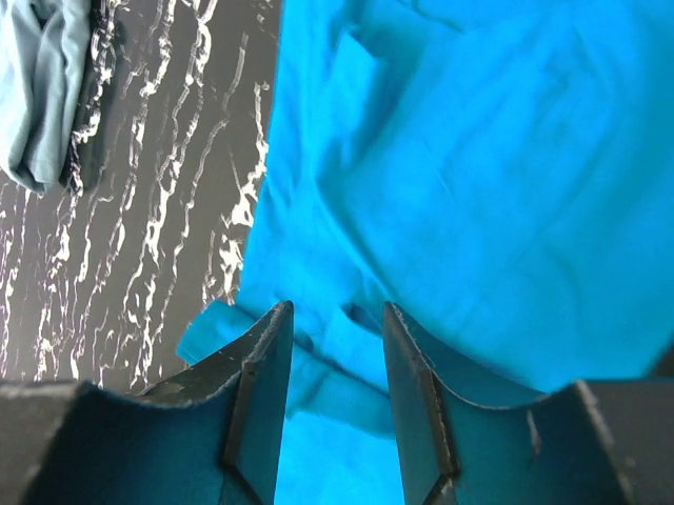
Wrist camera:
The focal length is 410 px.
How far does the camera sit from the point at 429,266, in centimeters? Close to 20.2 cm.
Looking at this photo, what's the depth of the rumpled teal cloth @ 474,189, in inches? Roughly 7.5 in from the viewpoint.
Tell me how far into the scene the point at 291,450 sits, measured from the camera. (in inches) Roughly 10.1 in.
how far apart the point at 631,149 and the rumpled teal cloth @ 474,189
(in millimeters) Around 61 mm, point to point.
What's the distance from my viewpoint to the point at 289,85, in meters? Looks like 0.249 m.
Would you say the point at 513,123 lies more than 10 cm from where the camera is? yes
